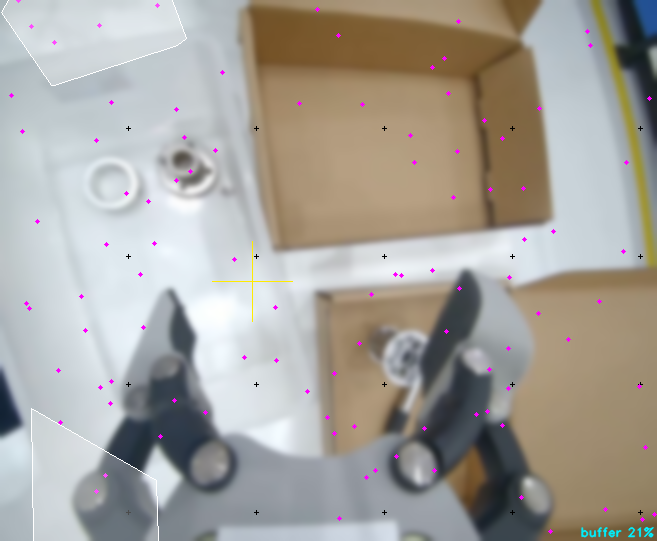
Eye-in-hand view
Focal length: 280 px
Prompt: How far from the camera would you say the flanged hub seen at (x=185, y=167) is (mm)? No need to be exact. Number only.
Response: 262

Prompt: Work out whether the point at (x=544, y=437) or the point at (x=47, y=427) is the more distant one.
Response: point at (x=544, y=437)

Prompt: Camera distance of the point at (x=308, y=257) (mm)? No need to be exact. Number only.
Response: 307

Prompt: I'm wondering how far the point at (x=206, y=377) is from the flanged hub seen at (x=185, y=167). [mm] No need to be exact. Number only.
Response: 217

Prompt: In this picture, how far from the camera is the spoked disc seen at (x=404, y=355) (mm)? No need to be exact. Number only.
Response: 280

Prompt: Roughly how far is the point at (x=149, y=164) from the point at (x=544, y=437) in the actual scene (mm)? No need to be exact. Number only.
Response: 517

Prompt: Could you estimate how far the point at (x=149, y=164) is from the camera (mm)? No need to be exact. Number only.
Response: 266

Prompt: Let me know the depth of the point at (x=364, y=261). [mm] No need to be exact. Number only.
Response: 321

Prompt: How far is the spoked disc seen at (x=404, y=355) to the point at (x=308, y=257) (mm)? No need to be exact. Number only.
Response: 142

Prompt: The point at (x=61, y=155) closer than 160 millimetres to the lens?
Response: no

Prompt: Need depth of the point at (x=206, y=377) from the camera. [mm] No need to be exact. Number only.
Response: 293

